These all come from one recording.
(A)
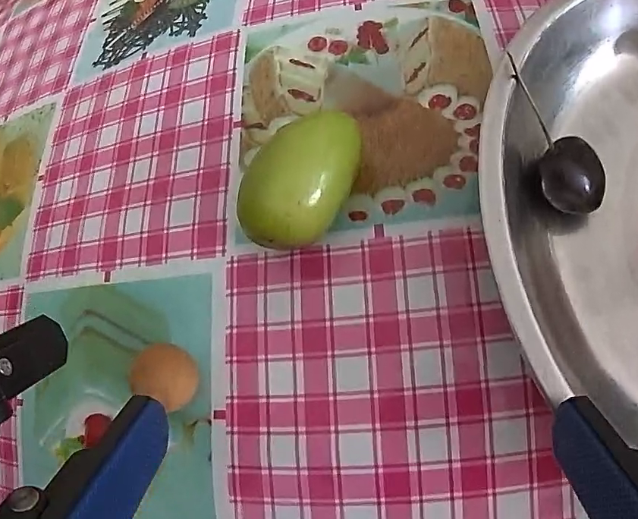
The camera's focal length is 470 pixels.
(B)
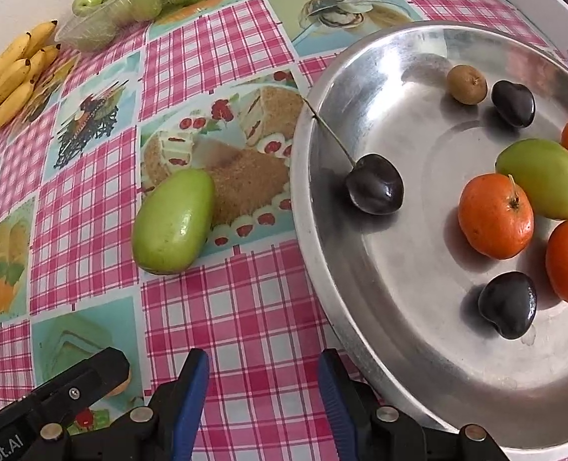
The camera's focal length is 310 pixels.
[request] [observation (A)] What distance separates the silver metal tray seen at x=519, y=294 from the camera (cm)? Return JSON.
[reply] {"value_cm": 12.0}
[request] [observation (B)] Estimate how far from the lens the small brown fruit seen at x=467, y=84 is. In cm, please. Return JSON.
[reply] {"value_cm": 13.7}
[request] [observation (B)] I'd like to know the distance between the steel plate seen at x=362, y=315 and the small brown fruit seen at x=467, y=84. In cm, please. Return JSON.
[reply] {"value_cm": 14.2}
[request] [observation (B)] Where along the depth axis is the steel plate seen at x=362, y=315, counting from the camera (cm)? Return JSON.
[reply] {"value_cm": 10.5}
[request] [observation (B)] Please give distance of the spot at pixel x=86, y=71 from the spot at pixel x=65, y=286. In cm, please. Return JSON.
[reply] {"value_cm": 26.2}
